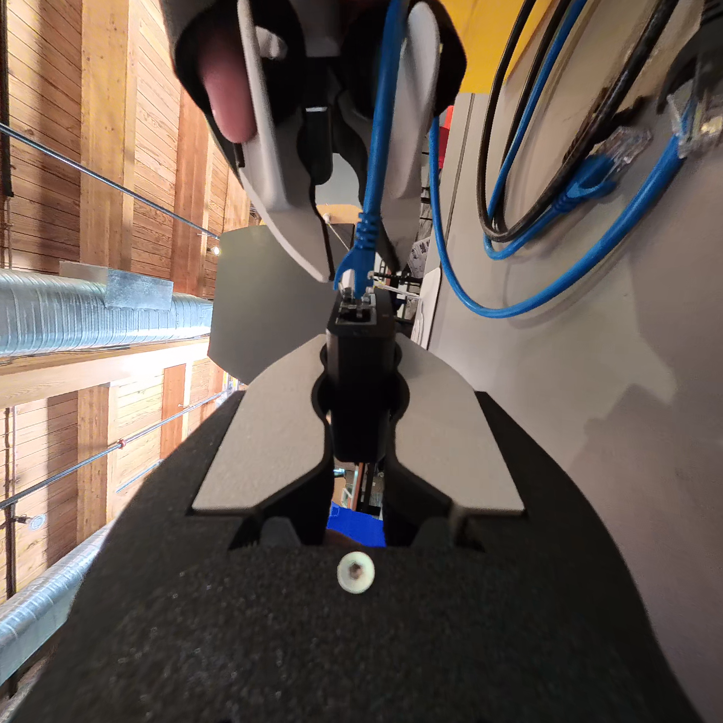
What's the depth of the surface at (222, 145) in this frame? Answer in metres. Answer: That's 0.121 m.
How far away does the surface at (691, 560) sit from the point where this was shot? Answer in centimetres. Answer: I'd say 7.7 cm.
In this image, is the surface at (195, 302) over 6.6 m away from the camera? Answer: no
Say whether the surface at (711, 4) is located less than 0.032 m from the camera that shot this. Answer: no
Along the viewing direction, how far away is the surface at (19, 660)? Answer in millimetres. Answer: Around 2151 mm.
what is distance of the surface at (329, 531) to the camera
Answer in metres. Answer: The depth is 0.187 m.
